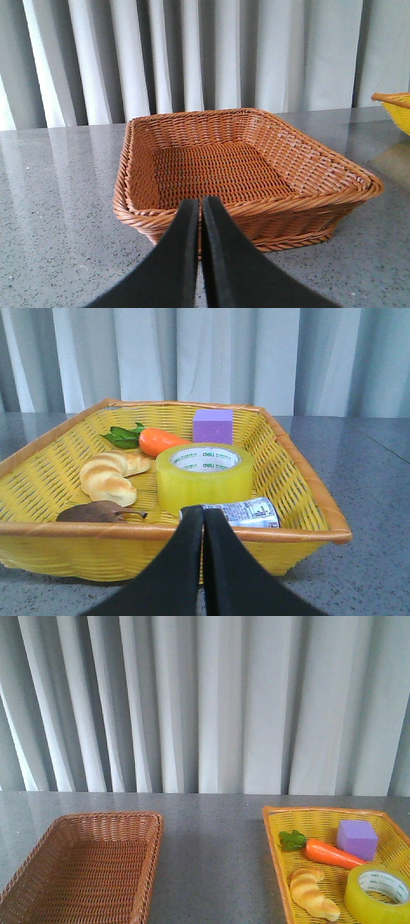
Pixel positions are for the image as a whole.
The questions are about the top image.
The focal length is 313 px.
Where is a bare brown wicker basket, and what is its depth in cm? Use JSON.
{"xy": [308, 186], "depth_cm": 36.8}
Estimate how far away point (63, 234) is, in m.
0.333
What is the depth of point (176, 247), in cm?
7.9
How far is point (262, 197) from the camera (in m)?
0.373
